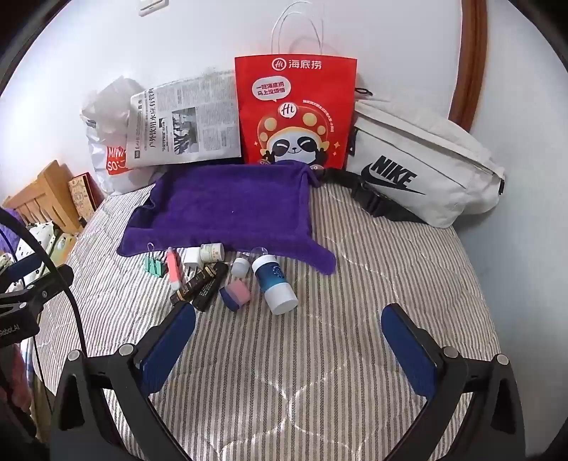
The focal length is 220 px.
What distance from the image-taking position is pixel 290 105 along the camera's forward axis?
1.223 ft

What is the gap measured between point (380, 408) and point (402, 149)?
412 millimetres

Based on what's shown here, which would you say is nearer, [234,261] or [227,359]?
[227,359]

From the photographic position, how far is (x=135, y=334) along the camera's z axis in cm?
23.8

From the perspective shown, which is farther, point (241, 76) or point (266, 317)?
point (241, 76)

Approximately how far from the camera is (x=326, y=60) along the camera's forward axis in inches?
11.71

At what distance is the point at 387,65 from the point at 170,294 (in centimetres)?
63.9

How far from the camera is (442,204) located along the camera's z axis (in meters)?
0.332

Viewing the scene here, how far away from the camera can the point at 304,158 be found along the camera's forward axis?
0.454 m

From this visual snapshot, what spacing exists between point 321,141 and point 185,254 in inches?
13.54

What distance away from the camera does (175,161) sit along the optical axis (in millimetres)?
421

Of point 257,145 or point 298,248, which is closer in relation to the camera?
point 298,248

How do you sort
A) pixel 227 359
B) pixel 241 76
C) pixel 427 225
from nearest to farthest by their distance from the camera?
pixel 227 359, pixel 241 76, pixel 427 225

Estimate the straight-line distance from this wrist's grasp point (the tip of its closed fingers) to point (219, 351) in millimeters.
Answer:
169

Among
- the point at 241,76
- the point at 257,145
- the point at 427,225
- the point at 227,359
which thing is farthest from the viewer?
the point at 257,145

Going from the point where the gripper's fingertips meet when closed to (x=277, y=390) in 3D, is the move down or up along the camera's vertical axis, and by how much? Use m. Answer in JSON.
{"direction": "down", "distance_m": 0.133}

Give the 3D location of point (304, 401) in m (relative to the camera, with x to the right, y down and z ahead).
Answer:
(0.018, 0.180, 0.197)

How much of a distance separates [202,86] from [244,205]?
0.274m

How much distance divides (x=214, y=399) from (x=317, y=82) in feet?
1.711

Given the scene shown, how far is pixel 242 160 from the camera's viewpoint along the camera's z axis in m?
0.467

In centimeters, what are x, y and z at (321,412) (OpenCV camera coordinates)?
(3.6, 19.2, 18.8)

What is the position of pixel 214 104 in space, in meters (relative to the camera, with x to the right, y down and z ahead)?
(-0.153, -0.281, 0.369)

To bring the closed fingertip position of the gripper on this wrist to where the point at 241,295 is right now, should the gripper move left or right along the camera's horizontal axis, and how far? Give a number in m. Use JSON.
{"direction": "left", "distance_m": 0.062}

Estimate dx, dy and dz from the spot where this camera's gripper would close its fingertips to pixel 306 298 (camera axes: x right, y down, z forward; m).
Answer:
(0.023, 0.041, 0.160)

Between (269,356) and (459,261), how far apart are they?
0.376 meters

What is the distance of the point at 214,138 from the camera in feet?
1.362

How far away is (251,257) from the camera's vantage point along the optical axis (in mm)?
335
